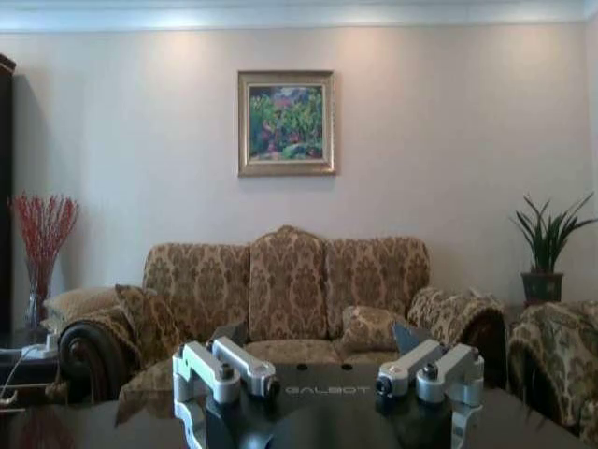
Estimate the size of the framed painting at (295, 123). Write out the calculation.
Actual span ≈ 79.9 cm
Edges: (238, 123), (335, 123)
Apparent span = 335 - 238 = 97 px
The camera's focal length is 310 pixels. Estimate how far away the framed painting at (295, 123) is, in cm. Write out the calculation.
Distance from the camera = focal length × actual span / apparent span = 310 × 79.9 / 97 = 255.4 cm
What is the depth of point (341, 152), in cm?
252.4
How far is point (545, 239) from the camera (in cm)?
228.1
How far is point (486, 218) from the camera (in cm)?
251.5
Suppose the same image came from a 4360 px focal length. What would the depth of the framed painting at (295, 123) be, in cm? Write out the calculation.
Distance from the camera = focal length × actual span / apparent span = 4360 × 79.9 / 97 = 3591.4 cm
